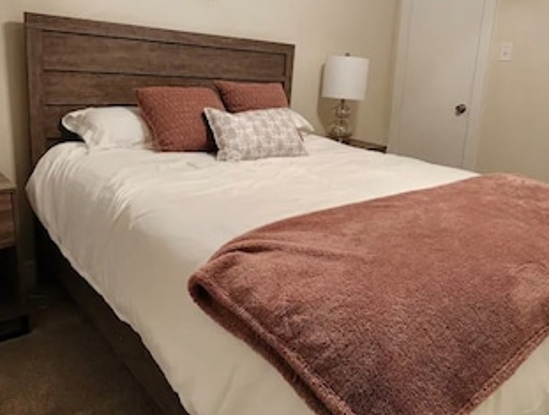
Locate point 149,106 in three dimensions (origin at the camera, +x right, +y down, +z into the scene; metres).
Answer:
(-0.59, -0.48, 2.17)

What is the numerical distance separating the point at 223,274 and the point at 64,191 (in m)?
1.08

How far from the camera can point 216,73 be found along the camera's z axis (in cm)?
264

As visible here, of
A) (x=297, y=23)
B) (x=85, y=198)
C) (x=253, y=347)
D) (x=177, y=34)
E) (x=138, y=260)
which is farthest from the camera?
(x=297, y=23)

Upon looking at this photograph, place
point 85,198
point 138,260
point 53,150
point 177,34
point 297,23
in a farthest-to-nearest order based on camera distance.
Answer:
point 297,23
point 177,34
point 53,150
point 85,198
point 138,260

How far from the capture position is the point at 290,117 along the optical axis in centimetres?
237

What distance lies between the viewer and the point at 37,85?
2.07 m

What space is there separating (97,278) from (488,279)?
3.78 feet

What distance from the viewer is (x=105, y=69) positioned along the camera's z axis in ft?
7.38

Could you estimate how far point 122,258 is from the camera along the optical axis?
134 centimetres

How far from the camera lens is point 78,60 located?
2.17m

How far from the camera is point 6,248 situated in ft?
6.01

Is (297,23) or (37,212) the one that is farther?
(297,23)

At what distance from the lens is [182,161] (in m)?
1.95

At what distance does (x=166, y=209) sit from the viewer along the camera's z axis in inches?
53.0

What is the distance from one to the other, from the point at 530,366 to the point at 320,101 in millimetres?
2628

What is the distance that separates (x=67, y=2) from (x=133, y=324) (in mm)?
1621

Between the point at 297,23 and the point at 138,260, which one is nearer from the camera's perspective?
the point at 138,260

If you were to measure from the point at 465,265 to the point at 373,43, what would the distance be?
286cm

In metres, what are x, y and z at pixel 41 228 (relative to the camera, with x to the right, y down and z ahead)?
(-1.09, 0.09, 2.22)

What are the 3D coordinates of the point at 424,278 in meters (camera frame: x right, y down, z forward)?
(0.32, 0.14, 0.96)

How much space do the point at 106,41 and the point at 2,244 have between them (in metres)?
1.07

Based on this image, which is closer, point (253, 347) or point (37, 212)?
point (253, 347)
